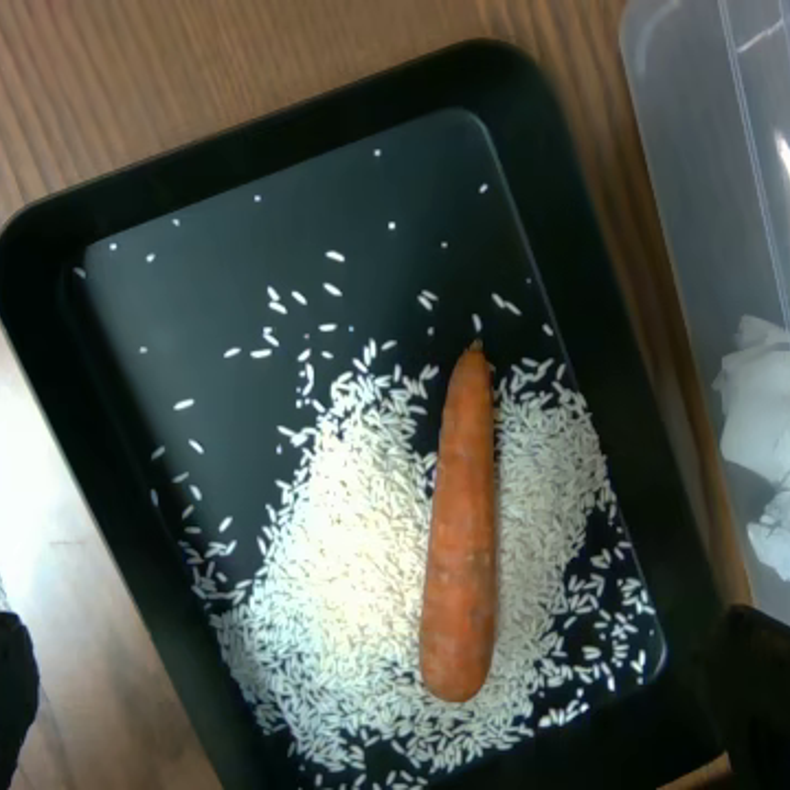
Depth aside, aligning with the shallow black rectangular tray located at (468, 102) needs a move of 3.8 cm right and 5.5 cm up.
I need to move sideways to line up with the carrot located at (461, 551), and the move is 3.6 cm right.
The along-axis distance from the fingertips to the carrot located at (461, 551) works out to 13.4 cm.
